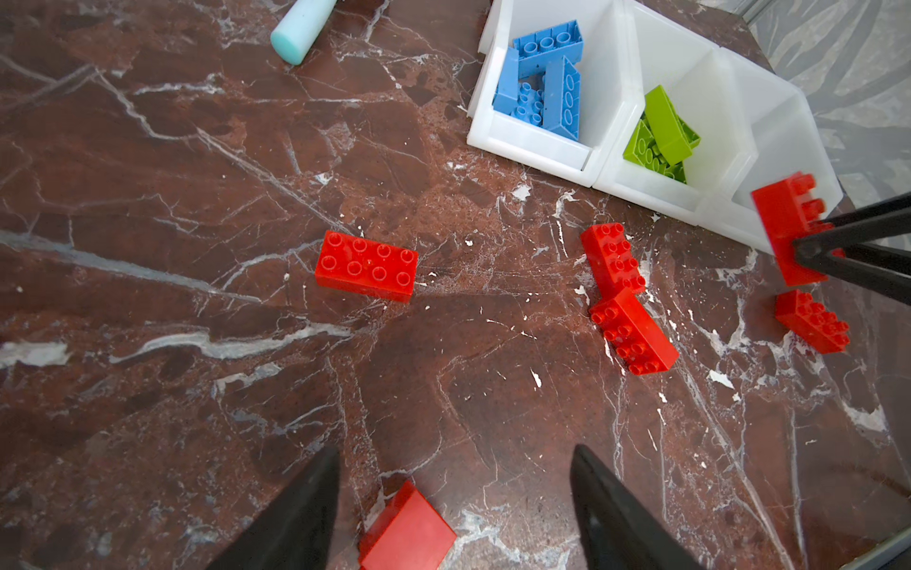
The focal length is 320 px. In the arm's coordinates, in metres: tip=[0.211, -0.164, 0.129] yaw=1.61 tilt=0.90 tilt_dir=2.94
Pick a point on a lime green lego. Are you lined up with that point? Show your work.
Lime green lego: at (675, 137)
Where the gripper would land if lowered straight down: (395, 447)
Offset right in the image ~ 0.222 m
Offset up in the image ~ 0.230 m
Image right, in the arm's axes = (cos(yaw), sin(yaw)) = (cos(1.61), sin(1.61)) = (-0.039, 0.999)
Image up, in the arm's axes = (-sin(yaw), cos(yaw)) = (-0.999, -0.039)
Move = offset right * image right + offset up * image up = 0.222 * (-0.039, 0.999) + 0.230 * (-0.999, -0.039) = (-0.238, 0.213) m
Target = tip + move = (0.211, -0.164) + (-0.238, 0.213) = (-0.027, 0.049) m
Length of the move = sqrt((-0.238)**2 + 0.213**2) = 0.319 m
Lined up (within 0.02 m)? 0.319 >= 0.02, so no
